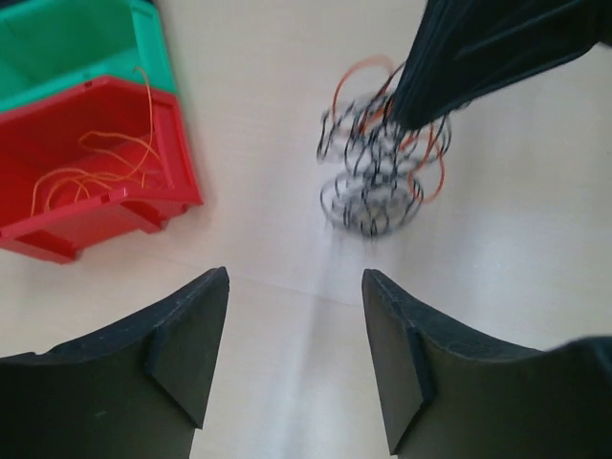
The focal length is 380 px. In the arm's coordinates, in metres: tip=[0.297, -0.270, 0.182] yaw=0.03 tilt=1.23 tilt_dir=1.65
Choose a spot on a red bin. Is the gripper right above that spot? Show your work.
Red bin: at (50, 224)
Where the gripper would land: (335, 322)
Offset right in the image ≈ -0.208 m
Offset up in the image ≈ 0.070 m
Image right, in the arm's axes = (cos(yaw), sin(yaw)) = (cos(0.03), sin(0.03)) = (1.000, 0.030)
Image up, in the arm's axes = (-sin(yaw), cos(yaw)) = (-0.030, 1.000)
Move = offset right × image right + offset up × image up = -0.208 × (1.000, 0.030) + 0.070 × (-0.030, 1.000) = (-0.210, 0.064) m
Target = tip + move = (0.297, -0.270) + (-0.210, 0.064) = (0.087, -0.206) m
Length of the move = √((-0.210)² + 0.064²) = 0.220 m
Lined up (within 0.02 m)? 0.220 ≥ 0.02, so no
